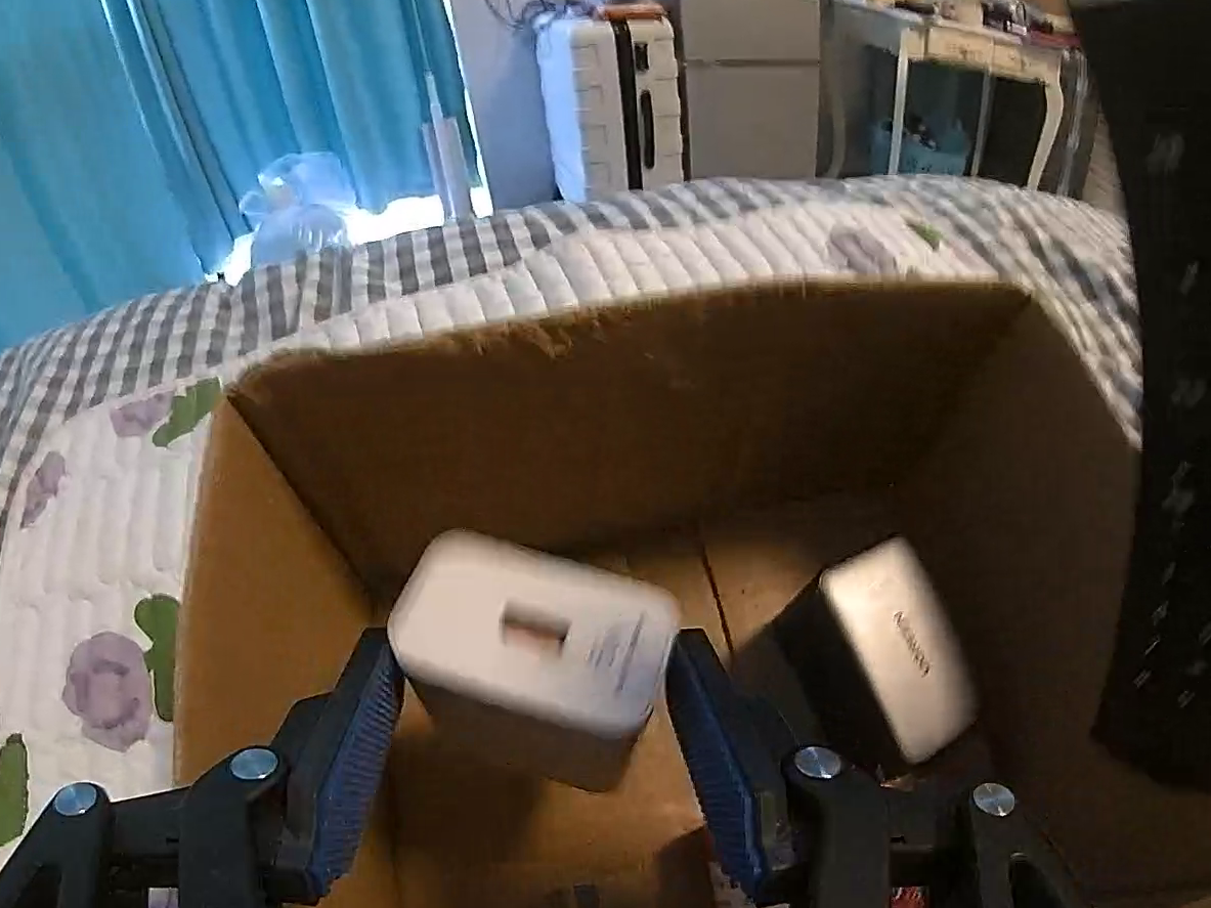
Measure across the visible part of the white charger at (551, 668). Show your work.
Real span: about 4.7 cm
Edges: (388, 622), (658, 699)
Span in pixels = sqrt((658 - 388)^2 + (699 - 622)^2) = 281 px
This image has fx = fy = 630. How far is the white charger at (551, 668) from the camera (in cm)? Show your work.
Distance from the camera = focal length * real span / span in pixels = 630 * 4.7 / 281 = 10.5 cm
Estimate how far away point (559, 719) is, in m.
0.097
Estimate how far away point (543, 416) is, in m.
0.151
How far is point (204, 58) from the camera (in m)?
1.375
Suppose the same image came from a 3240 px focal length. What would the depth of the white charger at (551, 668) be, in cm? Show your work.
Distance from the camera = focal length * real span / span in pixels = 3240 * 4.7 / 281 = 54.2 cm
